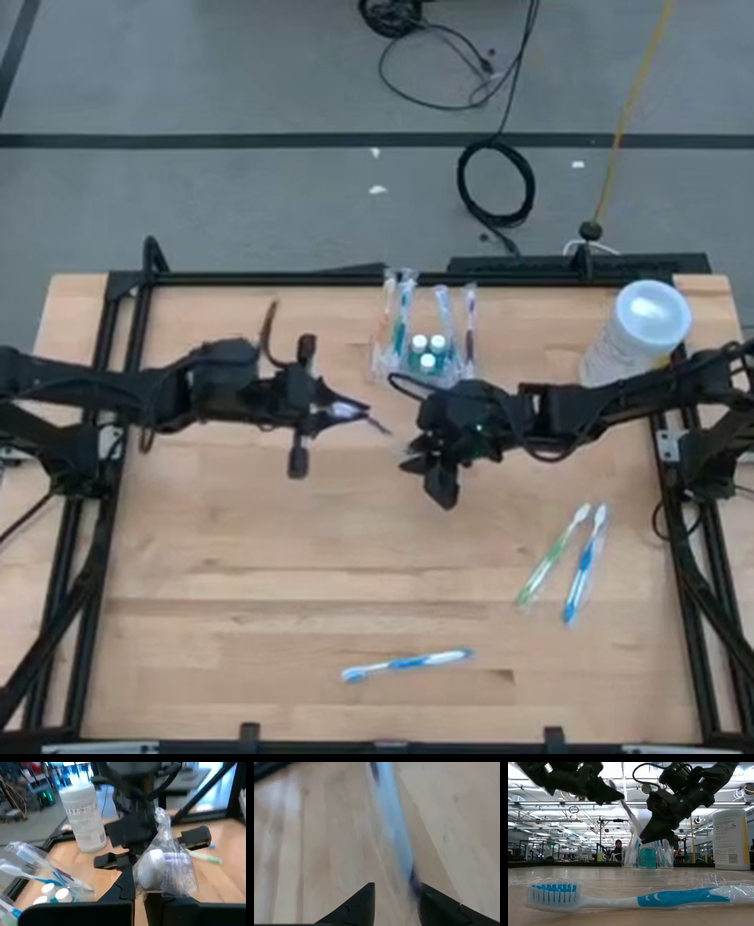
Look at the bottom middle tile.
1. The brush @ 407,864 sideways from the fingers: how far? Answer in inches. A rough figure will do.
right 1 inch
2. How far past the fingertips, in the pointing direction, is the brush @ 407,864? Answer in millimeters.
92 millimeters
